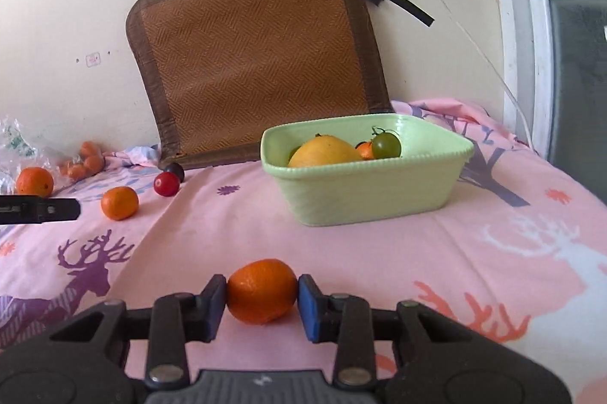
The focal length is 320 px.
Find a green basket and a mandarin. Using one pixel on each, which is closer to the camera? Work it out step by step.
Green basket: at (370, 193), depth: about 21.5 cm
Mandarin: at (261, 291), depth: about 13.5 cm
Comparison: 13.5 < 21.5
Closer to the camera: mandarin
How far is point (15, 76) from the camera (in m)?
0.512
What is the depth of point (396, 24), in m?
0.415
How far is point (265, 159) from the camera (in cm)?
24.0
